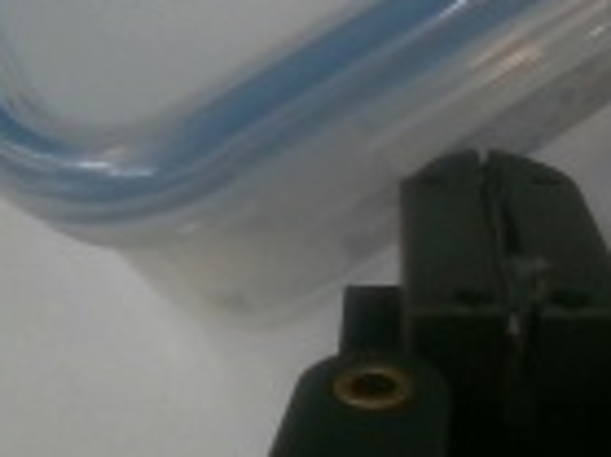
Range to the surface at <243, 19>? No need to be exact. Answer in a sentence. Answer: The photo places the surface at <243, 19> at a depth of 91 millimetres.
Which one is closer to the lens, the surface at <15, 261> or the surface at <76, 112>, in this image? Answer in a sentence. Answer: From the camera's viewpoint, the closer of the surface at <15, 261> and the surface at <76, 112> is the surface at <76, 112>.
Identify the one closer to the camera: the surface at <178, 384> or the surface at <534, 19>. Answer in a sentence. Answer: The nearer to the camera, of the surface at <178, 384> and the surface at <534, 19>, is the surface at <534, 19>.
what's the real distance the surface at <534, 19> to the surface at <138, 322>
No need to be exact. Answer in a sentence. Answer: Going straight from the surface at <534, 19> to the surface at <138, 322> covers 69 millimetres.
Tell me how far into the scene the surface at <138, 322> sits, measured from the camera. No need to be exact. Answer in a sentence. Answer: Seen from the camera, the surface at <138, 322> lies at a depth of 133 millimetres.
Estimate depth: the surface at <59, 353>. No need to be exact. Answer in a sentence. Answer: The camera's distance to the surface at <59, 353> comes out to 134 millimetres.
